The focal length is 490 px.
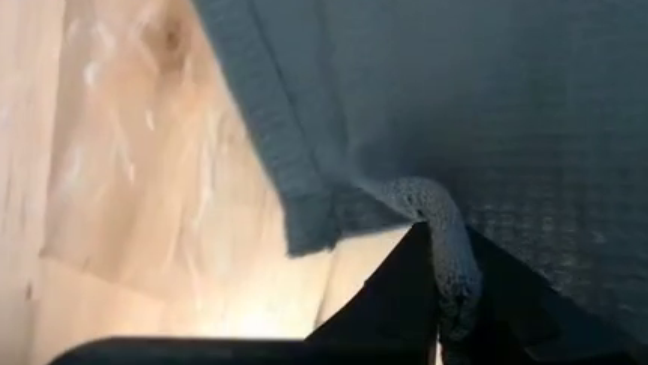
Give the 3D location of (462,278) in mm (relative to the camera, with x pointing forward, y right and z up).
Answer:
(80, 23, -16)

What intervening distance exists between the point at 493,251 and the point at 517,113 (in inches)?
1.37

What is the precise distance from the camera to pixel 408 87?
110mm

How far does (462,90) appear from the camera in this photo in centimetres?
10.5

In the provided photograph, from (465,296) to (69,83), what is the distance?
121 millimetres

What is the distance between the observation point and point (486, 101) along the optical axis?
0.104 m

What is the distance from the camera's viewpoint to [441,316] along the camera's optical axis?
87 mm

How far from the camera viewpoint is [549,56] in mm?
96

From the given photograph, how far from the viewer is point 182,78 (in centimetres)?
13.2

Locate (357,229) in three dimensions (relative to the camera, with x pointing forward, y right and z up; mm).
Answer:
(133, 9, -13)

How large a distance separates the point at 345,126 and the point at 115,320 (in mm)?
108

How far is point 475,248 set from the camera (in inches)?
3.40

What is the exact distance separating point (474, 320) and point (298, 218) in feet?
0.232

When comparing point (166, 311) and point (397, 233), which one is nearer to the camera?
point (397, 233)

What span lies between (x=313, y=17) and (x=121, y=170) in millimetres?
74

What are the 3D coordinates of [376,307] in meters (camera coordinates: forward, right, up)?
(0.067, 0.007, -0.017)

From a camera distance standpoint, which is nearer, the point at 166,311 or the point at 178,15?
the point at 178,15

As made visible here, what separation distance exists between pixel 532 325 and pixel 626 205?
0.187 ft

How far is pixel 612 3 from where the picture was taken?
0.088 meters

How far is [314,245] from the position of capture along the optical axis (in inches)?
5.51
